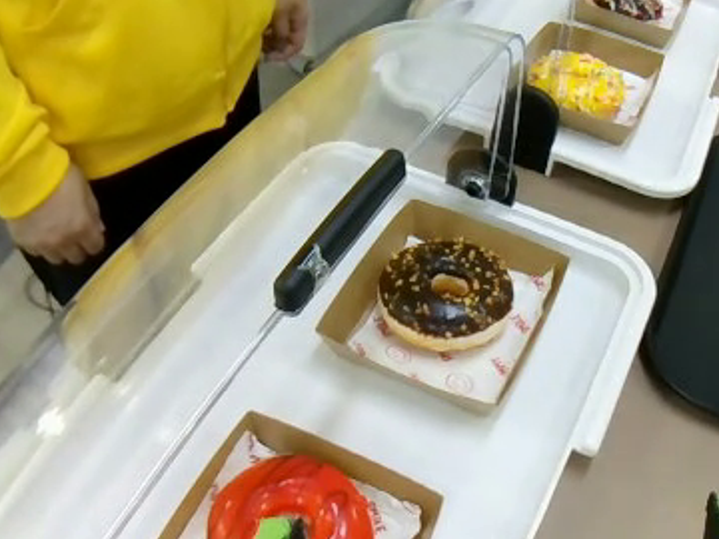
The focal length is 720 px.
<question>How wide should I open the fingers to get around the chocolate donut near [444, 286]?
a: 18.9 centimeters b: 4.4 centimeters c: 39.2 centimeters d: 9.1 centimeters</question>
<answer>d</answer>
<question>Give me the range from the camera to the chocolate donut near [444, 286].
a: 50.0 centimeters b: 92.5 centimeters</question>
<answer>a</answer>
